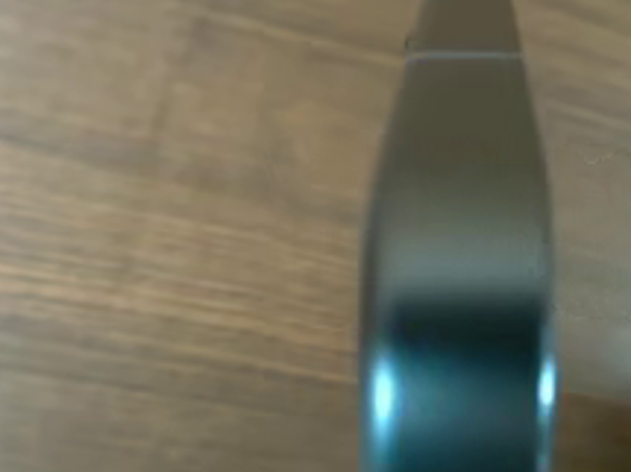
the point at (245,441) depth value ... 32 cm.
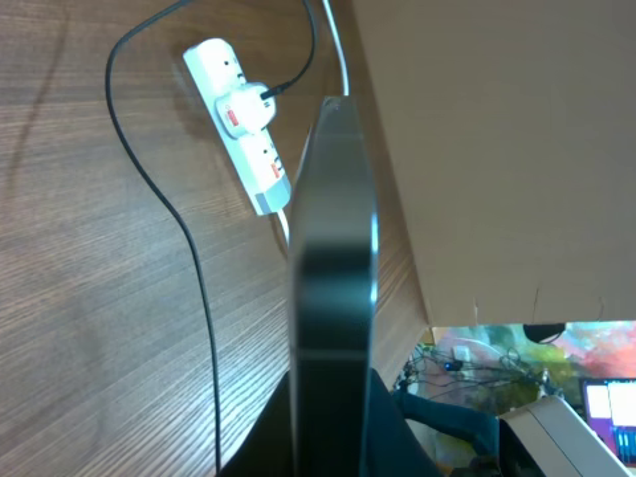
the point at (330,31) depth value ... 73 cm.
